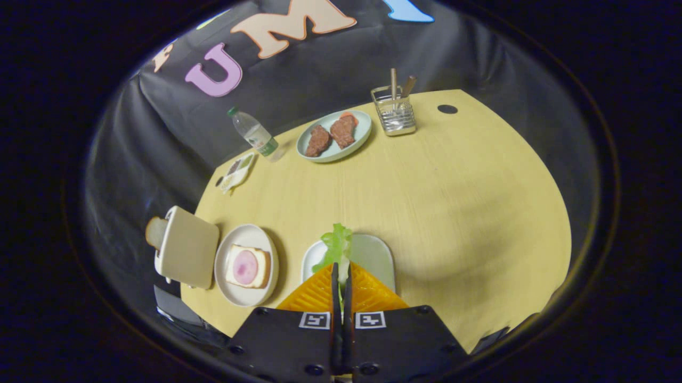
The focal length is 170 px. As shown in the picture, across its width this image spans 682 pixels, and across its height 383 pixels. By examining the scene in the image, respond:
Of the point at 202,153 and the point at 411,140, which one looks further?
the point at 202,153

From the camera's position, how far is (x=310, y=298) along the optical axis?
0.297 feet

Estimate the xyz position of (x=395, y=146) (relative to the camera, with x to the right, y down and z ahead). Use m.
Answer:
(0.107, -0.131, 0.358)

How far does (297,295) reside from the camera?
9.2cm

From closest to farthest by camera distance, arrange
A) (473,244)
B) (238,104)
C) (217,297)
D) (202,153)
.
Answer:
(473,244), (217,297), (238,104), (202,153)

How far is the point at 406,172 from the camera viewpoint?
1.016 ft

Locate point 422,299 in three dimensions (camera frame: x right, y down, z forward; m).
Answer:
(0.101, 0.153, 0.178)

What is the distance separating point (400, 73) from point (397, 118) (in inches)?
12.68

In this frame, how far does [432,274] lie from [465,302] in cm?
7.5

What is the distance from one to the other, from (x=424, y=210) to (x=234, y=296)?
1.402 ft

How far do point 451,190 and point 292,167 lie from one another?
38.0 cm

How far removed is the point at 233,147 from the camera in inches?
27.55

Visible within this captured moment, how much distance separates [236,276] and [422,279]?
1.128 feet

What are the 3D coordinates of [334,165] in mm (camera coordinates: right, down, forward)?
(-27, -86, 390)

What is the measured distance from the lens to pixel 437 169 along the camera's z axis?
0.288 meters

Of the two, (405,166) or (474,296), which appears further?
(405,166)

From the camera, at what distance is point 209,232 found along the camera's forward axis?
0.365m

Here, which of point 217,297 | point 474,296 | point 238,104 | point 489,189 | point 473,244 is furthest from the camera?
point 238,104

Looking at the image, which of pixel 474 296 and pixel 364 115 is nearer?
pixel 474 296

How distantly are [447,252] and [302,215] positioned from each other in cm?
26.9

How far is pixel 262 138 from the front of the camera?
0.419m

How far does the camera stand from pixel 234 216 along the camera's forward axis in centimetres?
42.2

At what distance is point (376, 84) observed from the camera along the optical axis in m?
0.488
